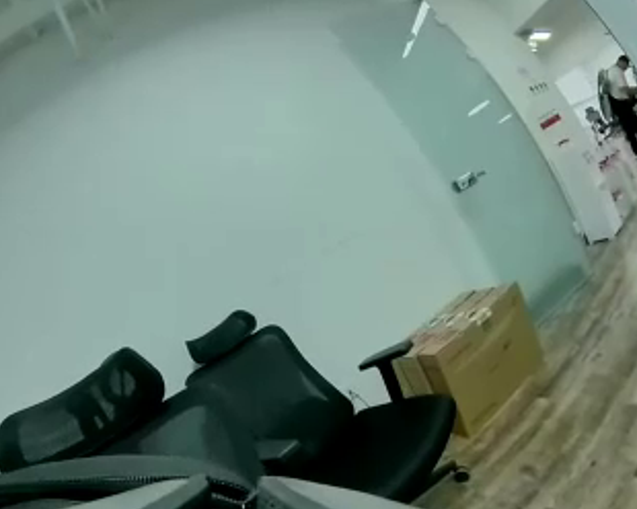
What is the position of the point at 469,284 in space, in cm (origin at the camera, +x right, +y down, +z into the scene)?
(102.8, 17.0, 213.8)

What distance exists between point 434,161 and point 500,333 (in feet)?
4.020

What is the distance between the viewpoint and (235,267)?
1.587 m

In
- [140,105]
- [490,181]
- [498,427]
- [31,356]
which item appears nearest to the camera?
[31,356]

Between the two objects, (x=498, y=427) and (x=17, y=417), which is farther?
(x=498, y=427)

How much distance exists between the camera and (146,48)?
1.832m

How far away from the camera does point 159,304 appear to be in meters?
1.380

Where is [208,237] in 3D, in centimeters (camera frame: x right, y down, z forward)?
(-56.7, -10.6, 158.2)

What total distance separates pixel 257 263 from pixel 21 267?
1278mm

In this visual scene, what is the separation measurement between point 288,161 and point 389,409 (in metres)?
1.444

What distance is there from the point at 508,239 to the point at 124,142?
8.510 feet

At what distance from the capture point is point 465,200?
88.21 inches

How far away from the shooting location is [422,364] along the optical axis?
1.540 metres

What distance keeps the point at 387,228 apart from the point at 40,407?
192.3 centimetres

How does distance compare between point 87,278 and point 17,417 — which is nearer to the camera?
point 17,417

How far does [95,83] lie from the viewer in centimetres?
162.6

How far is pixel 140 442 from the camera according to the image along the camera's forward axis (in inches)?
17.19

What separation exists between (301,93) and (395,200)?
0.930 m

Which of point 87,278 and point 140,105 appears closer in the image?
point 87,278

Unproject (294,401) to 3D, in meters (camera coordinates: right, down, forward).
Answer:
(-0.084, 0.659, 1.313)

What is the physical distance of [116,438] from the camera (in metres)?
0.438

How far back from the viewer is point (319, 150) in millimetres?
1990

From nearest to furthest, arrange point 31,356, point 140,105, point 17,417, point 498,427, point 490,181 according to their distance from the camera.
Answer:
point 17,417 < point 31,356 < point 498,427 < point 140,105 < point 490,181
